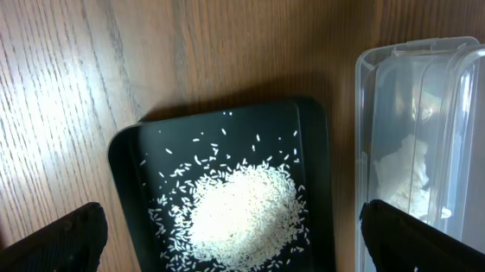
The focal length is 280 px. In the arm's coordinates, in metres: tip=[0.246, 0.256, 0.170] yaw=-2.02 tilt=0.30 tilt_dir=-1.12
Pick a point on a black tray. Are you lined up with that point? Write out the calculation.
Black tray: pixel (271, 121)
Where the gripper would land: (195, 110)
Offset right in the picture: about 0.074 m
Offset up in the picture: about -0.012 m
Picture right, in the arm's axes = (cos(yaw), sin(yaw)) = (cos(-2.02), sin(-2.02)) = (-0.434, -0.901)
Picture up, in the arm's axes = (-sin(yaw), cos(yaw)) = (0.901, -0.434)
Move = offset right * picture right + offset up * picture up = 0.074 * (-0.434, -0.901) + (-0.012) * (0.901, -0.434) = (-0.043, -0.061) m
Goal = tip + move = (0.246, 0.256) + (-0.043, -0.061) = (0.203, 0.195) m
Distance to move = sqrt((-0.043)^2 + (-0.061)^2) = 0.075 m
Lined up (within 0.02 m)? 0.075 >= 0.02, so no
